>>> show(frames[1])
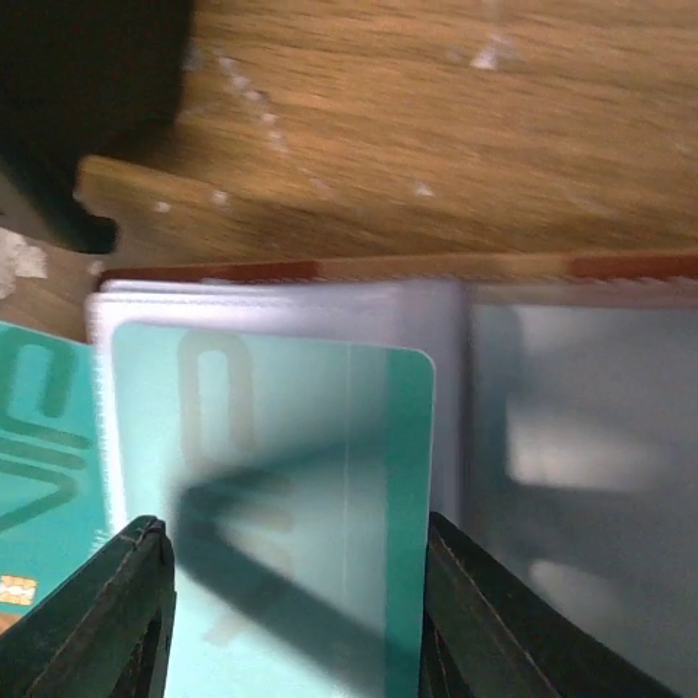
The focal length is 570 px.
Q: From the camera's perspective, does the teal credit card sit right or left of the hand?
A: left
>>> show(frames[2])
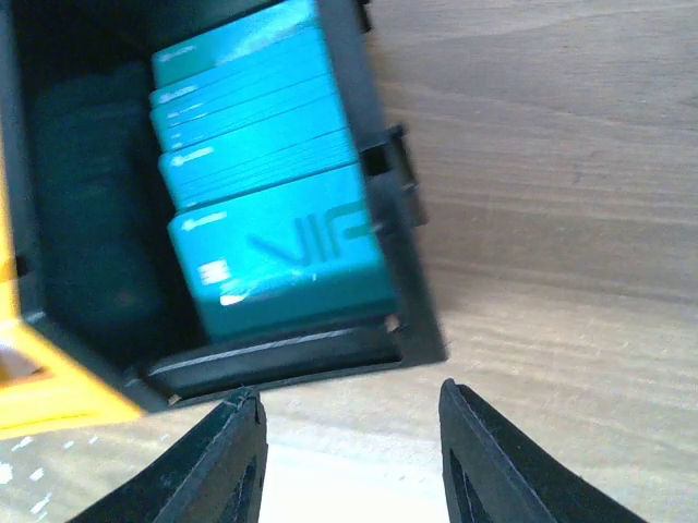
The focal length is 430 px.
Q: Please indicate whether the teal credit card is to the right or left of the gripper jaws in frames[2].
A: left
